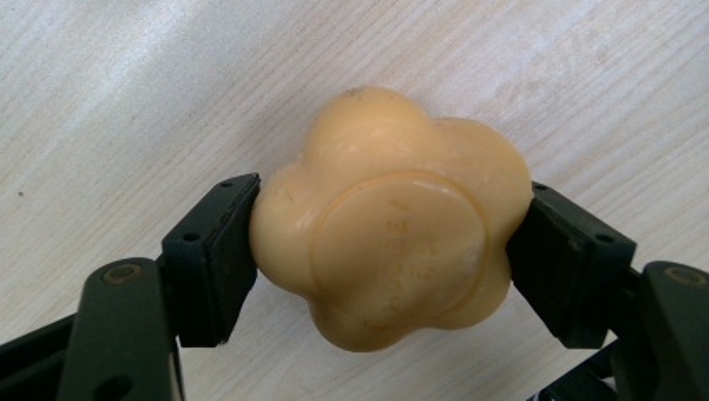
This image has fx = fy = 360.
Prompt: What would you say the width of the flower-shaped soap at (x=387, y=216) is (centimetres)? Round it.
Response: Approximately 6 centimetres.

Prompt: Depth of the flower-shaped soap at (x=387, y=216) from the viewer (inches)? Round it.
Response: About 3 inches.

